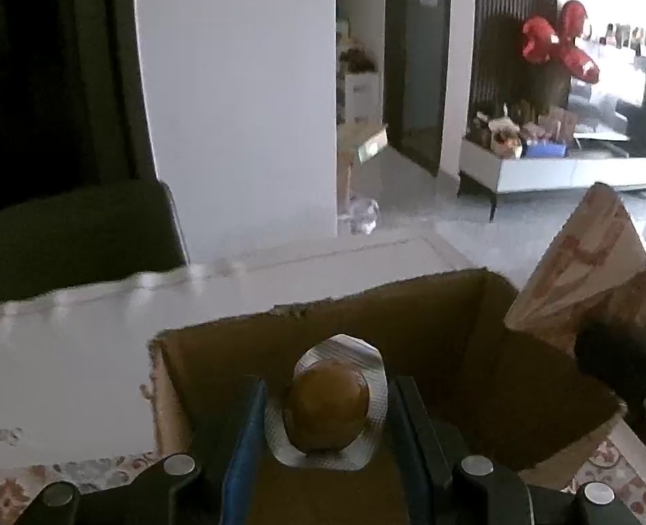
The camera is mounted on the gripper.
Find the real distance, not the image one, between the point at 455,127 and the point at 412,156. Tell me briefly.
Going straight from the point at 455,127 to the point at 412,156 covers 0.75 metres.

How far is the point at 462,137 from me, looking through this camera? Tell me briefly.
Looking through the camera, the point at 462,137 is about 2.32 metres away.

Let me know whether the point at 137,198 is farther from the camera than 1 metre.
No.

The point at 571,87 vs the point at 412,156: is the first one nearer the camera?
Yes.

